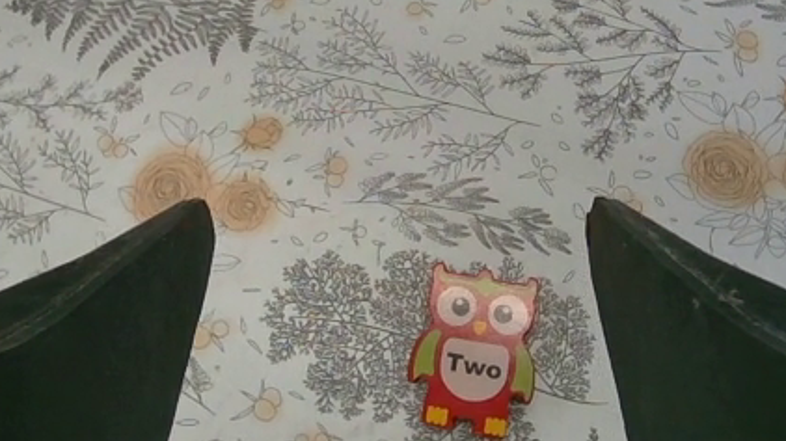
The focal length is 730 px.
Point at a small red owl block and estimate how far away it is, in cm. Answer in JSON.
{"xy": [472, 356], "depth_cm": 31.8}
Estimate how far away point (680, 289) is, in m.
0.099
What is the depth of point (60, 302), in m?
0.090
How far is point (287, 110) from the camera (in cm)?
39.0
